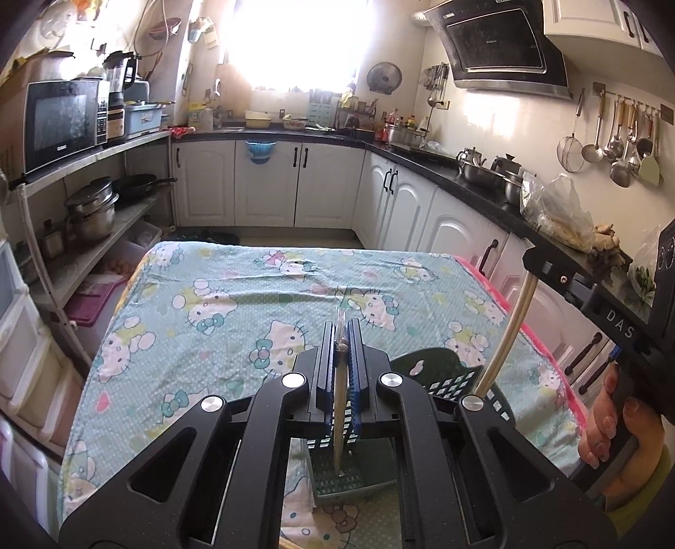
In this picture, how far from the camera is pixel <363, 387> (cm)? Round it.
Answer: Depth: 8 cm.
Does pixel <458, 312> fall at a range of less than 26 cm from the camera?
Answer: no
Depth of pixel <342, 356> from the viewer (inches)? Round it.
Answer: I'd estimate 4 in.
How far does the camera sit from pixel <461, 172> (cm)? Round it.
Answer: The depth is 92 cm.
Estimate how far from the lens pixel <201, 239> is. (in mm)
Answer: Estimated at 1551 mm.
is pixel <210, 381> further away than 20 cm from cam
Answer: yes
